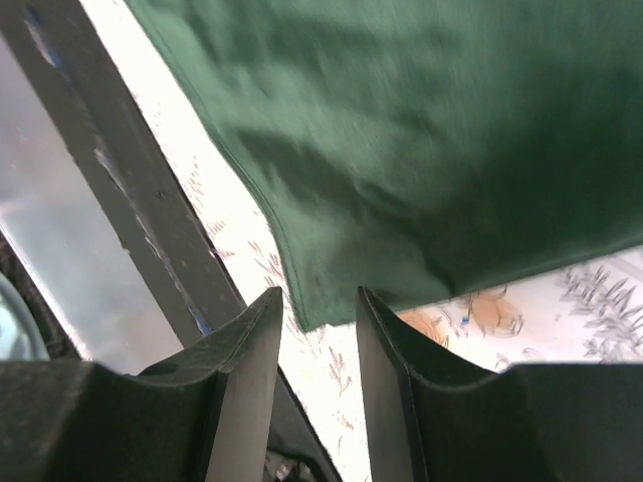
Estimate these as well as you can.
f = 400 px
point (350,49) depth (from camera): 13.0 cm
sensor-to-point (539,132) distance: 10.7 cm
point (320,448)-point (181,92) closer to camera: Point (181,92)
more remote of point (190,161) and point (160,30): Point (190,161)
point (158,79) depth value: 20.4 cm
